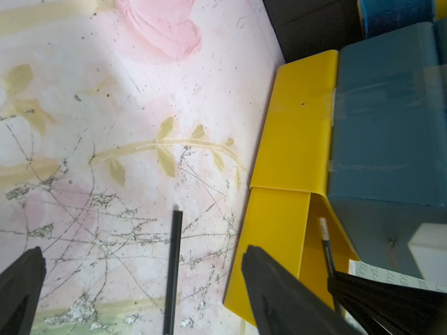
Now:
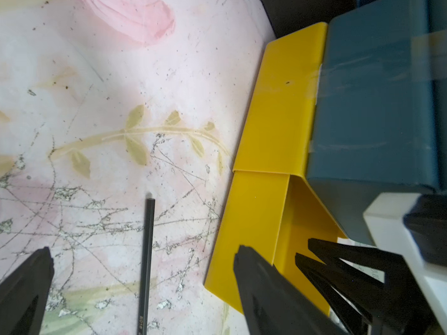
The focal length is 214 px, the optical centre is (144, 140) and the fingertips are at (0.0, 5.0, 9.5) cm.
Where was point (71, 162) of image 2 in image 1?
[108, 169]
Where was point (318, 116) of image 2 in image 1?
[336, 137]
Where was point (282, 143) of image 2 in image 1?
[301, 161]
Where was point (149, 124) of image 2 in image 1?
[177, 136]
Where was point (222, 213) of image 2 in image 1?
[240, 230]
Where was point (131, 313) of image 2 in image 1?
[156, 330]
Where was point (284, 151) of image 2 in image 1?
[304, 169]
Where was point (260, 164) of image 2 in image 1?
[279, 181]
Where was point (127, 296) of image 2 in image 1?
[154, 312]
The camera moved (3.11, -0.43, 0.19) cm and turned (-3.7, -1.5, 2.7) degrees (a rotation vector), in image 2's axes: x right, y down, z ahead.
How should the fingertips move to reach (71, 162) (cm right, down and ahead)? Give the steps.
In image 1: (108, 169)
Lens distortion: small
Corrected for the turn = (108, 169) rotated by (3.7, 1.5, -2.7) degrees = (115, 156)
Parallax in x = 115 - 71 = 44 px
Pixels from centre = 115 - 144 = -29 px
Depth = (focal length * move right - pixels from centre * move ahead) / parallax = (214 * 3.11 - (-29) * 0.19) / 44 = (665.54 - (-5.51)) / 44 = 671.05 / 44 = 15.3 cm
Right of the camera = (x - centre x) * depth / focal length = (71 - 144) * 15.3 / 214 = -5.2 cm
Down from the camera = (y - centre y) * depth / focal length = (162 - 140) * 15.3 / 214 = 1.6 cm
From the fingertips = (right, down, depth) - fingertips = (-5.2, 1.6, 15.3) - (0.0, 5.0, 9.5) = (-5.2, -3.4, 5.8) cm
Would the fingertips close on that exact spot? no
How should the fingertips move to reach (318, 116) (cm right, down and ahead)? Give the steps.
In image 1: (336, 137)
Lens distortion: small
Corrected for the turn = (336, 137) rotated by (3.7, 1.5, -2.7) degrees = (347, 113)
Parallax in x = 347 - 318 = 29 px
Pixels from centre = 347 - 144 = 203 px
Depth = (focal length * move right - pixels from centre * move ahead) / parallax = (214 * 3.11 - 203 * 0.19) / 29 = (665.54 - 38.57) / 29 = 626.97 / 29 = 21.6 cm
Right of the camera ~ 17.7 cm
Down from the camera ~ -2.3 cm
From the fingertips = (right, down, depth) - fingertips = (17.7, -2.3, 21.6) - (0.0, 5.0, 9.5) = (17.7, -7.3, 12.1) cm
Would the fingertips close on that exact spot? no
